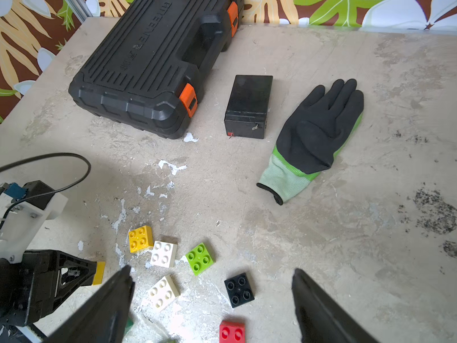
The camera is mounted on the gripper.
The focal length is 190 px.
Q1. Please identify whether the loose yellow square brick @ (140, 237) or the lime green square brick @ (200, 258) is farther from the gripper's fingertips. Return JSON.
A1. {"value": "loose yellow square brick"}

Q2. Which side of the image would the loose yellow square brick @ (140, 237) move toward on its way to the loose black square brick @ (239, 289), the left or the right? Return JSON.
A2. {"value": "right"}

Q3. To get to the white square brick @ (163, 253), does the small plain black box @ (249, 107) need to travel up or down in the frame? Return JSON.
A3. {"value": "down"}

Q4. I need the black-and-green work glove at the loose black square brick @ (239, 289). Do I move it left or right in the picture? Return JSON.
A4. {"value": "left"}

